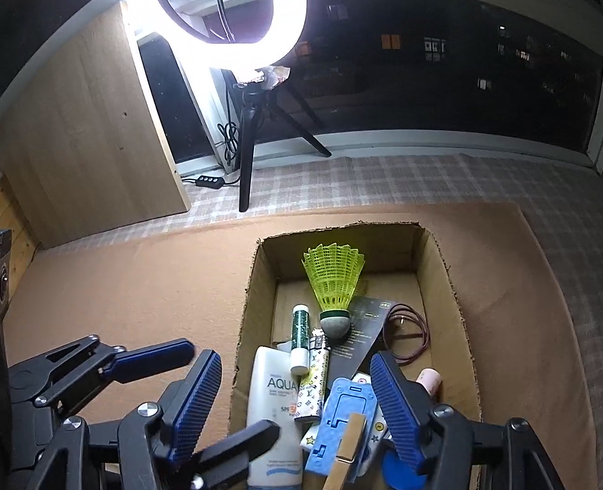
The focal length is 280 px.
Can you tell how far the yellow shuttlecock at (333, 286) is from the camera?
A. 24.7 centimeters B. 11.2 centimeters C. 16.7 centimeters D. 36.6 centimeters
A. 24.7 centimeters
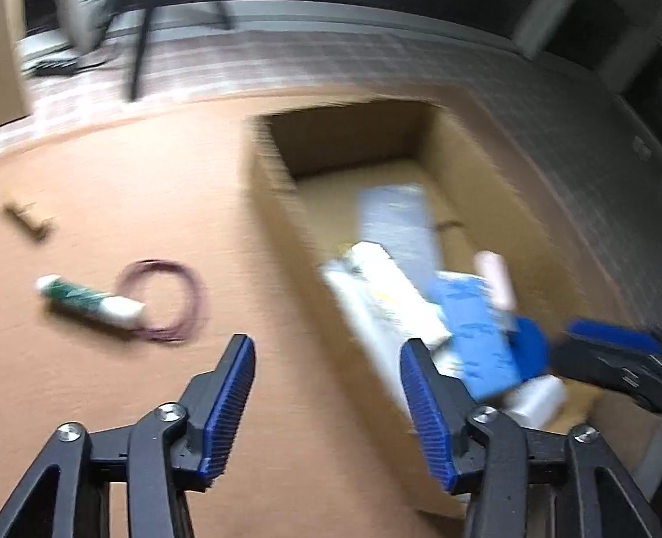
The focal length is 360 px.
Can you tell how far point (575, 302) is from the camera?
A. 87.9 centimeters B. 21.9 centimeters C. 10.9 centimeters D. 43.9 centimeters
B. 21.9 centimeters
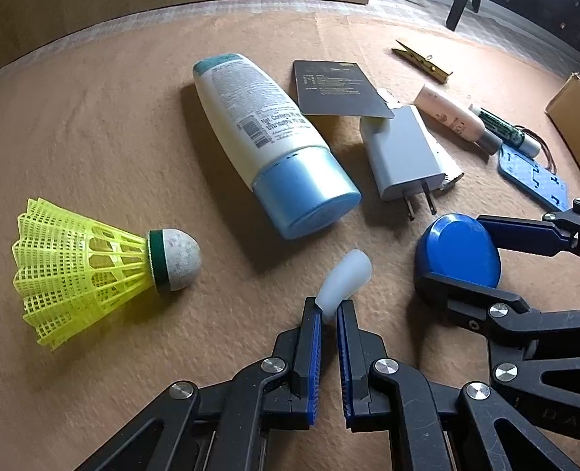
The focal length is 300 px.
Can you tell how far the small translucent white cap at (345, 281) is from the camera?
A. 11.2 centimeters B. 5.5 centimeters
A. 11.2 centimeters
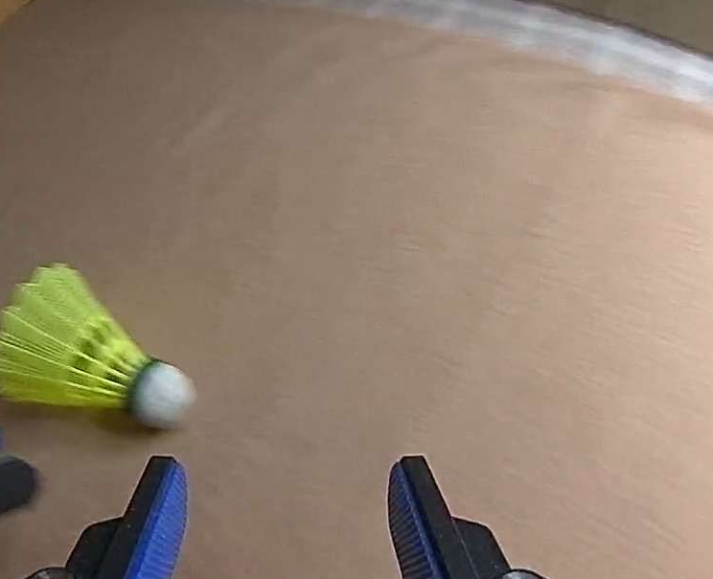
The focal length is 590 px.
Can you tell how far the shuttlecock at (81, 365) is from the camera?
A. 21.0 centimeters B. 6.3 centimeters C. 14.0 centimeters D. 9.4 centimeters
A. 21.0 centimeters
